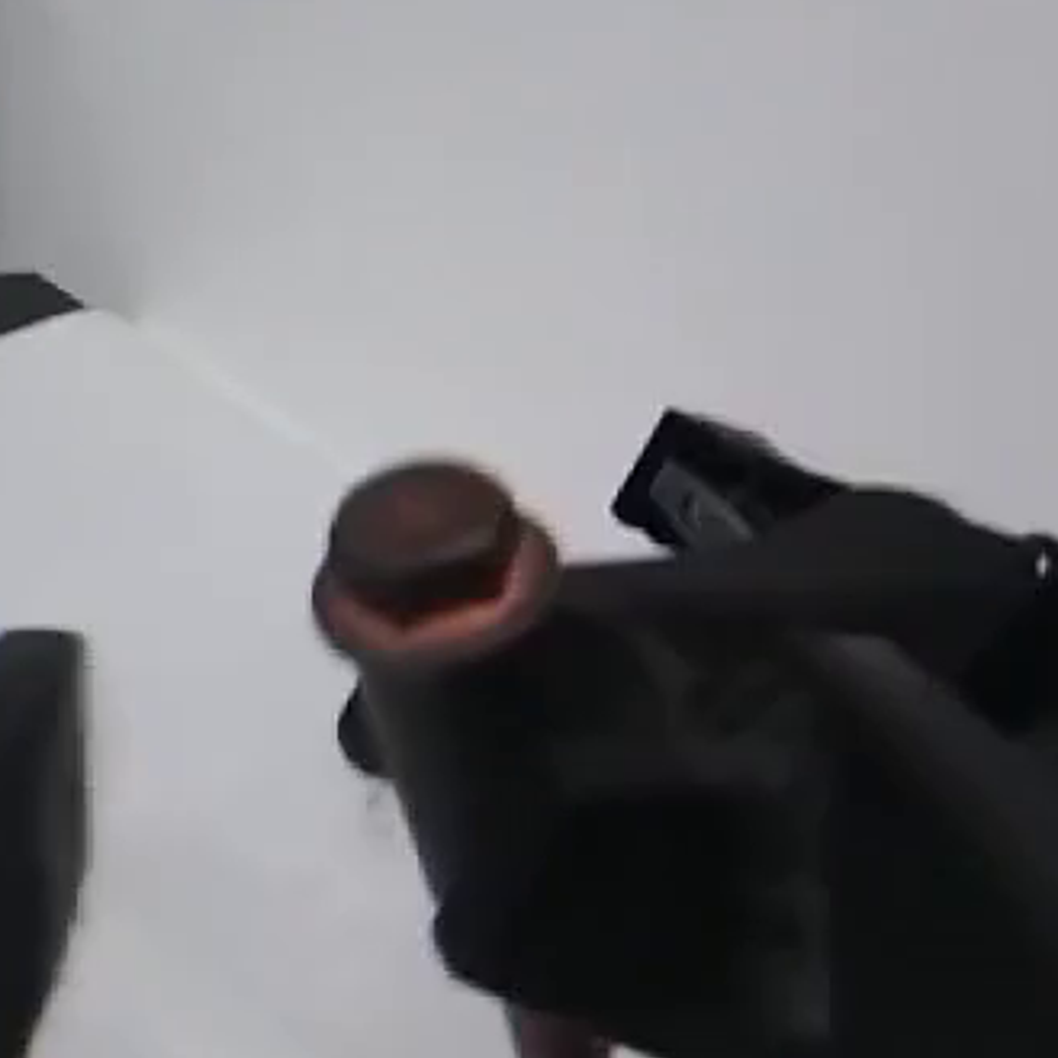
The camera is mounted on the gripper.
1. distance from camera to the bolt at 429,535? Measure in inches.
5.1 inches or so.
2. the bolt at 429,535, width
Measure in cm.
It's about 1.7 centimeters across.
